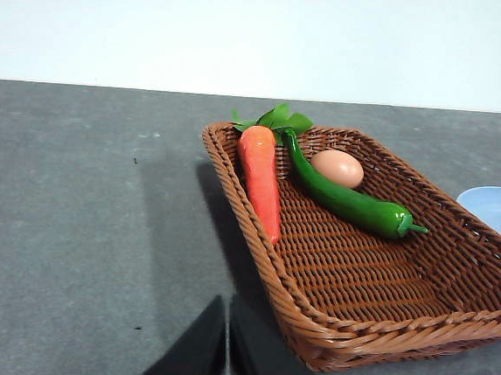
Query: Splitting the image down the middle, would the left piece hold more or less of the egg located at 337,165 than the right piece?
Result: less
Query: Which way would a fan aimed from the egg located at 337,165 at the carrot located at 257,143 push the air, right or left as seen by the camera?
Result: left
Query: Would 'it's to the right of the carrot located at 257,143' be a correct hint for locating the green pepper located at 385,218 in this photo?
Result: yes
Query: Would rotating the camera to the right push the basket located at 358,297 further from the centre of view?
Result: no
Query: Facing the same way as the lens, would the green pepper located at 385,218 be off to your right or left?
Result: right
